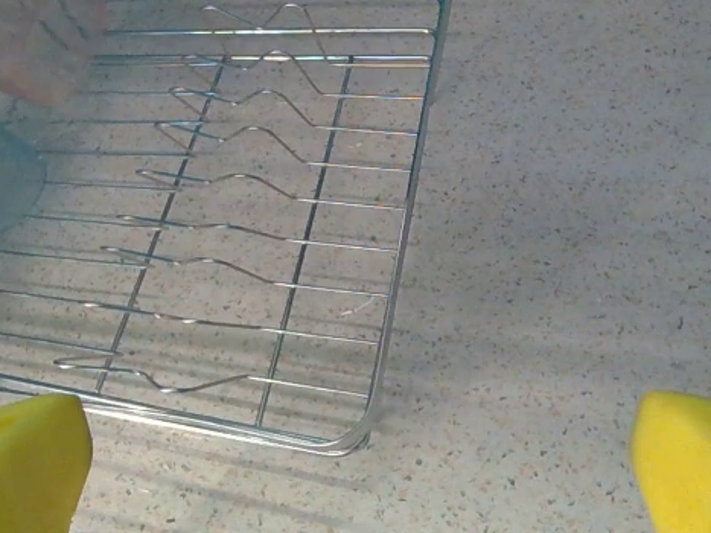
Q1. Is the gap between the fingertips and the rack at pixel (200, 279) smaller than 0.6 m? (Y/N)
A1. Y

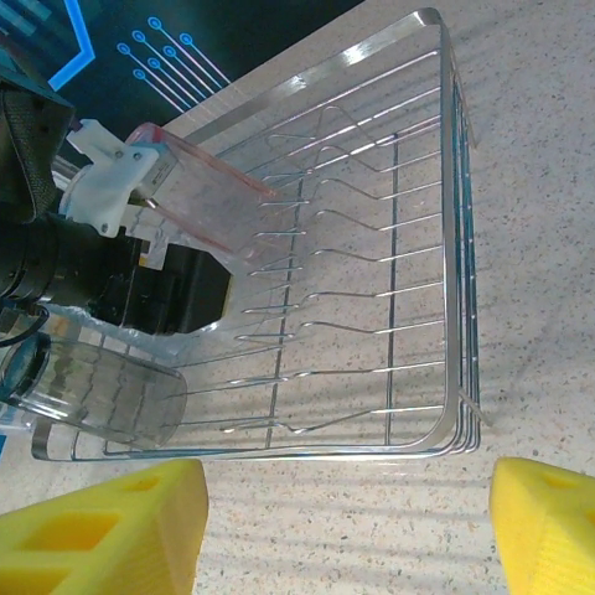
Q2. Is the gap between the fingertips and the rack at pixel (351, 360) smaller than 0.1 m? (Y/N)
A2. N

